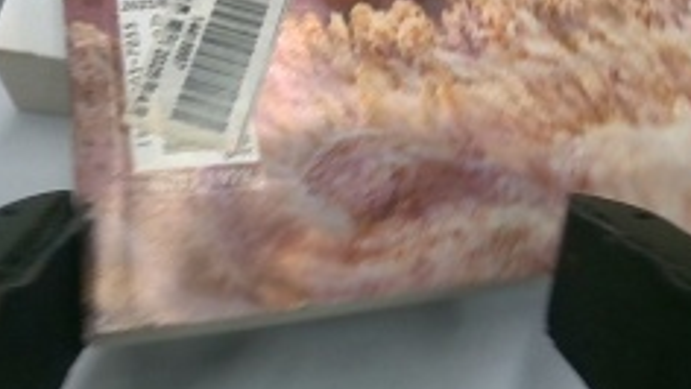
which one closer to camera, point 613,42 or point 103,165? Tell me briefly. Point 103,165.
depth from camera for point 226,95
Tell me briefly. Looks like 10.5 centimetres.
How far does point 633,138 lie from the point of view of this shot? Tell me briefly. Around 12.7 centimetres.
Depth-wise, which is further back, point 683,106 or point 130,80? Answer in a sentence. Point 683,106, it's more distant.
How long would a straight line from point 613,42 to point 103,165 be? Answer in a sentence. It's about 10.4 centimetres.
